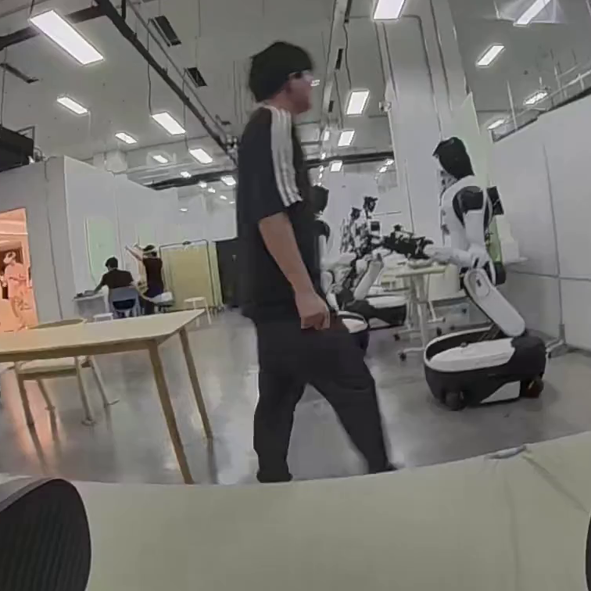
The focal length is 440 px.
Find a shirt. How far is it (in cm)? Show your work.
Pixel: (273, 167)
Edges: (236, 213), (311, 210)
Size in the image = √((311 - 236)² + (213 - 210)²) = 75 px
Actual size ≈ 22.8 cm
Distance = focal length × actual size / size in the image = 440 × 22.8 / 75 = 133.8 cm
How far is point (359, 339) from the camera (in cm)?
378.6
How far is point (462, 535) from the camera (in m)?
0.694
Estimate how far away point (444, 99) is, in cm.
570.8
